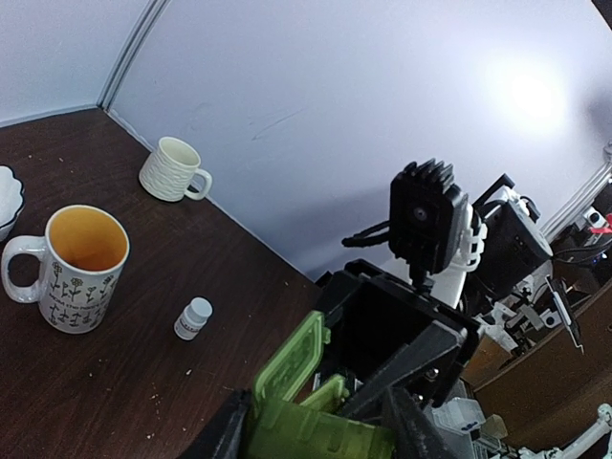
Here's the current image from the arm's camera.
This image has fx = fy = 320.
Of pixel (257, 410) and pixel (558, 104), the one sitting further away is pixel (558, 104).
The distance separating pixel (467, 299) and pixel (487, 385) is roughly 3119 millimetres.
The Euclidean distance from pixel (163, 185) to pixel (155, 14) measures 421 millimetres.
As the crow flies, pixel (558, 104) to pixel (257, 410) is 790 millimetres.
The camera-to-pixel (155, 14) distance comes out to 545 millimetres.
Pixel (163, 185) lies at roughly 529 millimetres from the camera.
